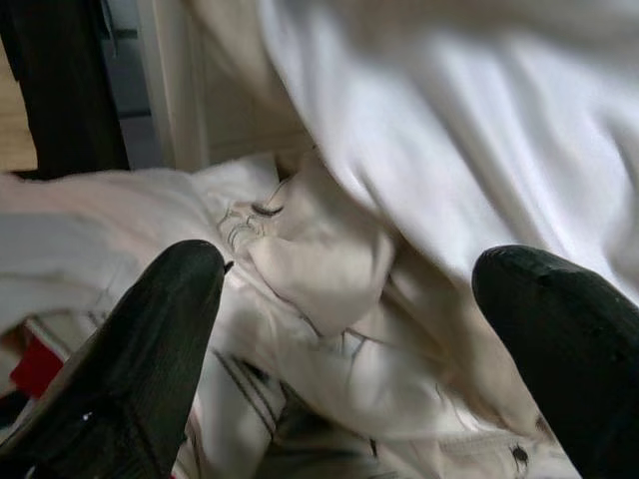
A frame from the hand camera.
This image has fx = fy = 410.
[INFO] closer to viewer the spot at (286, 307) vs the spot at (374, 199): the spot at (374, 199)
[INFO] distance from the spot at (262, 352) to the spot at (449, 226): 5 in
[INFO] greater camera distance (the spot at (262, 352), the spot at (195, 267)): the spot at (262, 352)
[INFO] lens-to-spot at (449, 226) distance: 5 in
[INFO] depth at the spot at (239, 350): 8 in
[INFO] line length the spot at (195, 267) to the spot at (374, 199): 3 in
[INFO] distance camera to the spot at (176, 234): 8 in
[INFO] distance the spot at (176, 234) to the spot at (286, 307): 3 in
